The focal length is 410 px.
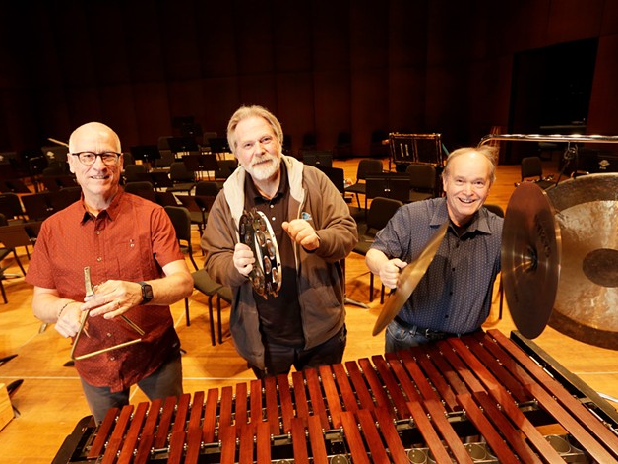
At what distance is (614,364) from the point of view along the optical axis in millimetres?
3330

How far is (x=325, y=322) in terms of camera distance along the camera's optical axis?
206cm

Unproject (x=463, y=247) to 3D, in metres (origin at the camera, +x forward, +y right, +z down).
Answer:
(1.98, 0.74, 0.08)

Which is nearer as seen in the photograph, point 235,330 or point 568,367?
point 235,330

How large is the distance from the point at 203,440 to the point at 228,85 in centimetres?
1465

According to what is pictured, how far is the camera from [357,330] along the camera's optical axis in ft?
13.1

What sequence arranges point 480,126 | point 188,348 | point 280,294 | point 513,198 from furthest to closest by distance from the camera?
point 480,126 > point 188,348 > point 280,294 > point 513,198

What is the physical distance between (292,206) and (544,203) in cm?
109

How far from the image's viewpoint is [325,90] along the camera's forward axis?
47.5 feet

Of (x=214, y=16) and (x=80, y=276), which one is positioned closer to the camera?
(x=80, y=276)

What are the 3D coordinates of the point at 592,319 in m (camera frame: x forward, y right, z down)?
(1.63, 1.13, 0.35)

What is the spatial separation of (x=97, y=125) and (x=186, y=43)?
14.4 metres

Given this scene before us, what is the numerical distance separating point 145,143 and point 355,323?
13880mm

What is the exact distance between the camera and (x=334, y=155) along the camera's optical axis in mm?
14804

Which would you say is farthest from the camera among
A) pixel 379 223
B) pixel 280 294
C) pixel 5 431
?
pixel 379 223

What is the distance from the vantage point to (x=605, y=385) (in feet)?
10.1

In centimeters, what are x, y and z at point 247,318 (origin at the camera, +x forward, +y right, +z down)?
(205, -31, 44)

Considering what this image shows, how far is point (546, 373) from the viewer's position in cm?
174

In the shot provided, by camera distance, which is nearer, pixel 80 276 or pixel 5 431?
pixel 80 276

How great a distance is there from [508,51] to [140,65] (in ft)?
39.8

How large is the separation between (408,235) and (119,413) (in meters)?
1.57

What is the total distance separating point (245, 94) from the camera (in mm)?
14710

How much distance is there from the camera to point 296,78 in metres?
14.5
